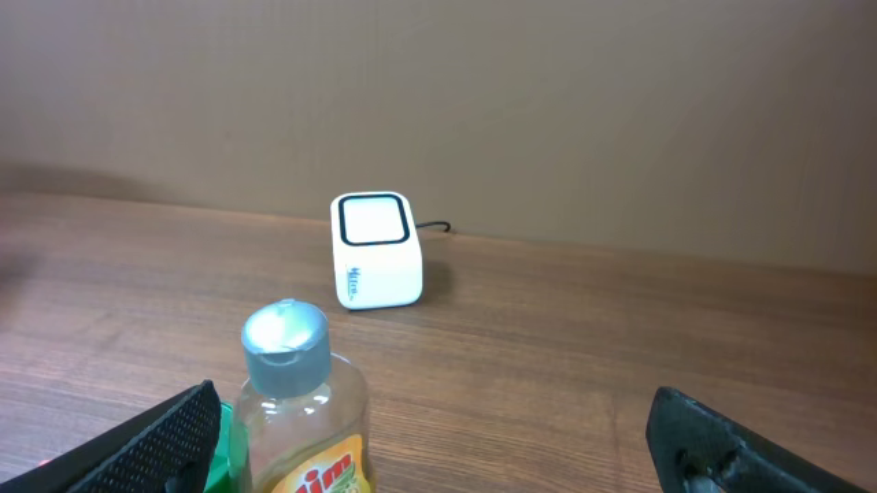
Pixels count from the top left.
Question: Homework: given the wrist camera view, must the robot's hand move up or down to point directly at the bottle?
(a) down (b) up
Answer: (a)

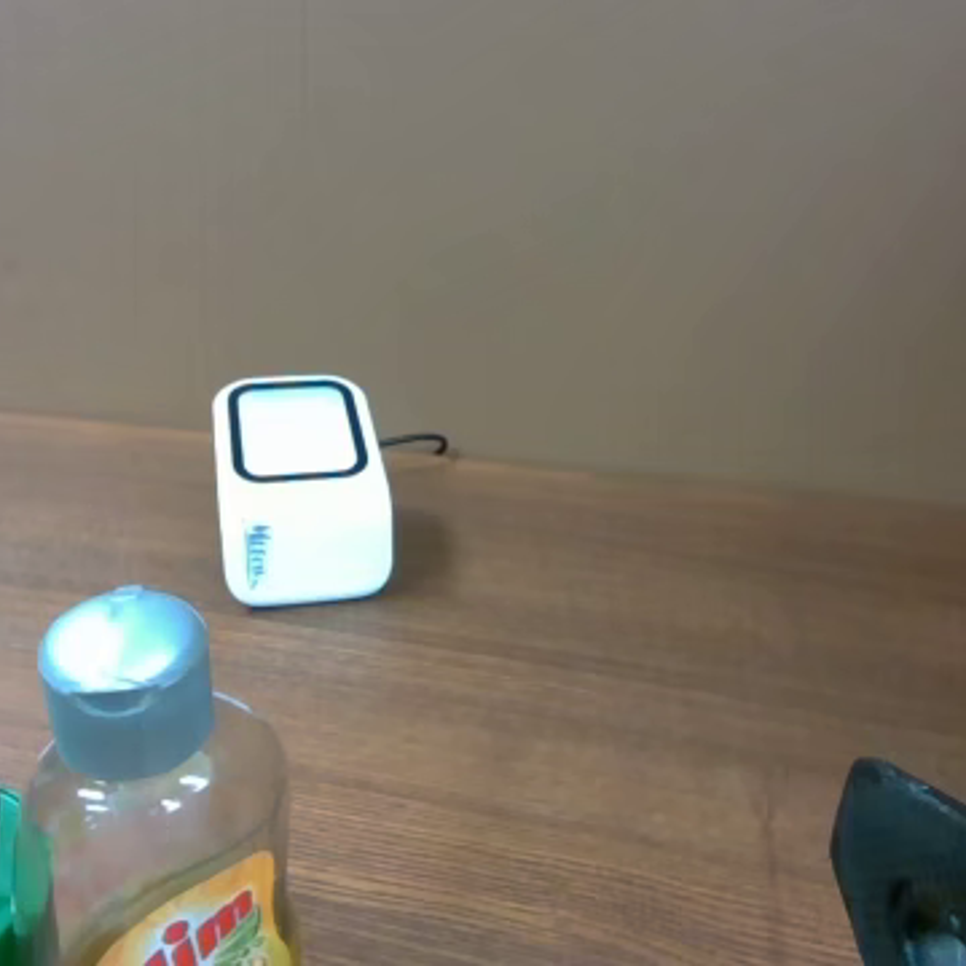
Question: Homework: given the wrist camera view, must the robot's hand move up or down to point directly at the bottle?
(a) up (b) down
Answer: (b)

